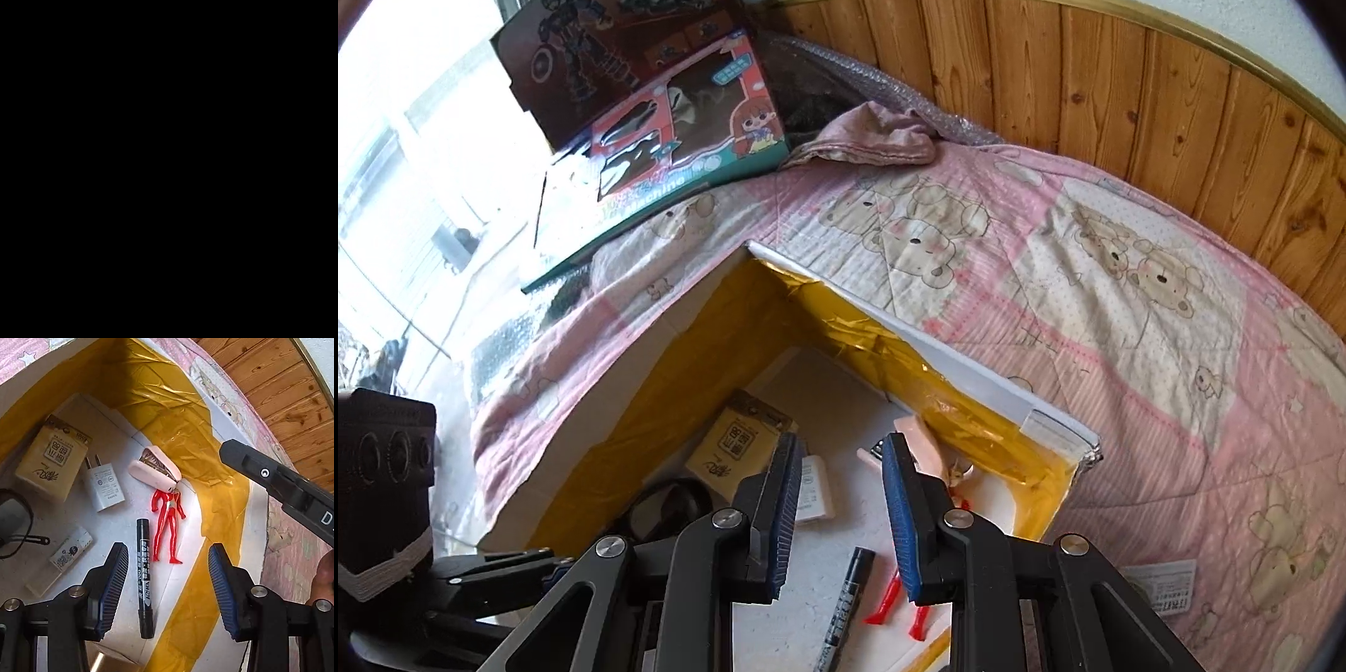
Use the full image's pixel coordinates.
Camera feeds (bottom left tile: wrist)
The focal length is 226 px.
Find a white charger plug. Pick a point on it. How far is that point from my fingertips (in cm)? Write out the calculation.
Where the fingertips would meet: at (168, 548), depth: about 13.1 cm
White charger plug: at (105, 487), depth: about 22.0 cm
Ahead = object depth - fingertip depth = 22.0 - 13.1 = 8.9 cm
Right of the fingertips: about -6.3 cm
Down from the fingertips: about -3.8 cm
Straight-line distance = sqrt(ahead^2 + right^2 + down^2) = sqrt(8.9^2 + (-6.3)^2 + (-3.8)^2) = 11.5 cm
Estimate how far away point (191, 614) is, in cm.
19.9
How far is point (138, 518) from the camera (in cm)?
25.7
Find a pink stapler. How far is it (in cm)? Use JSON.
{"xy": [155, 469], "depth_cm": 25.8}
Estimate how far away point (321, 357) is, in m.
0.379
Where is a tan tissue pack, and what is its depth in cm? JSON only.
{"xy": [51, 461], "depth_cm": 18.4}
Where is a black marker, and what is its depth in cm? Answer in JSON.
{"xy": [145, 578], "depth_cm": 22.8}
